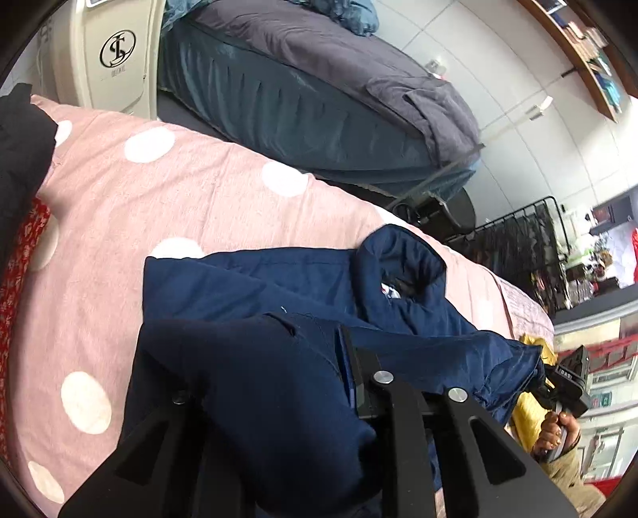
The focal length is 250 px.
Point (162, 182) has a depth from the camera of 23.5 cm.
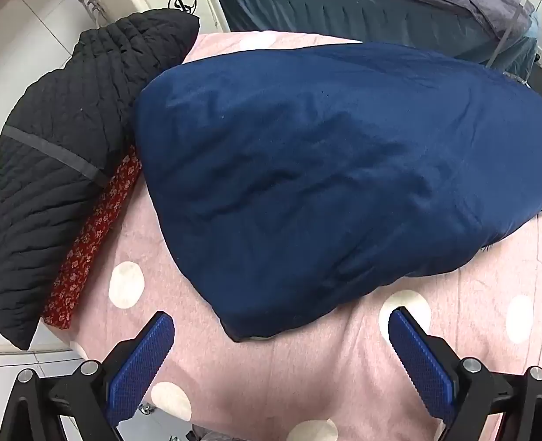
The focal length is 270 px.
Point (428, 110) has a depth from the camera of 17.4 cm.
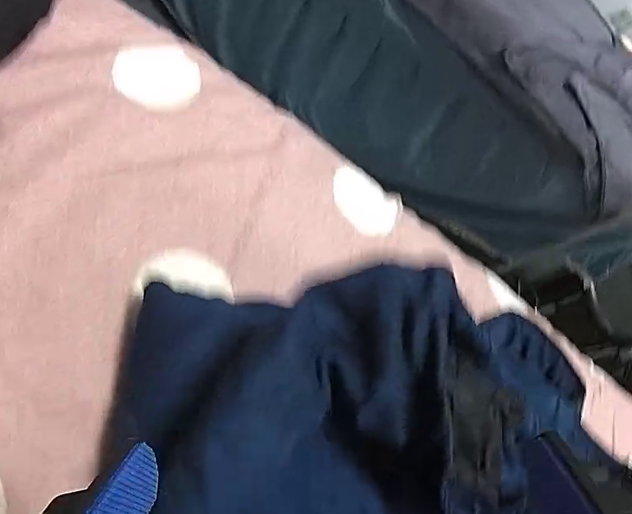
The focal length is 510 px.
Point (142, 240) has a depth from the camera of 30.7 cm.
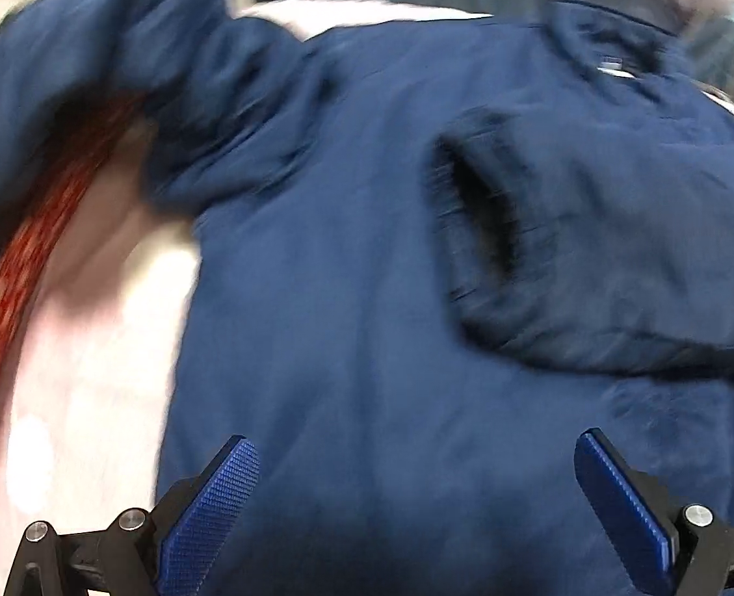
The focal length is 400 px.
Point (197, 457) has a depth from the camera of 19.1 cm.
